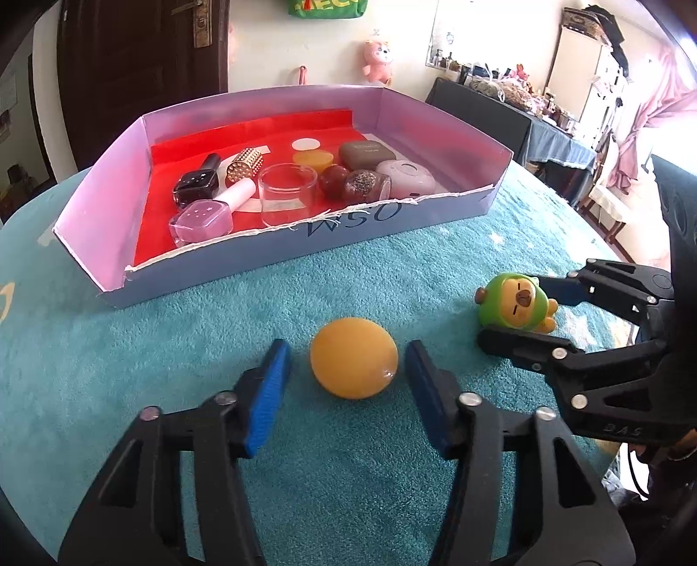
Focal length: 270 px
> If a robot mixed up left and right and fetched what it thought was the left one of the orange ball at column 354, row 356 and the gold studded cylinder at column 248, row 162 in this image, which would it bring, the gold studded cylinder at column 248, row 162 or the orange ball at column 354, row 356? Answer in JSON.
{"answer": "the orange ball"}
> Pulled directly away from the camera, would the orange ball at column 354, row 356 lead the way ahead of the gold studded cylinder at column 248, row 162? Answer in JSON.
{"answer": "no"}
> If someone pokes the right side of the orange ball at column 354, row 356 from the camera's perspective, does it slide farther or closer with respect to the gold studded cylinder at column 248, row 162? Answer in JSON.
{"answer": "closer"}
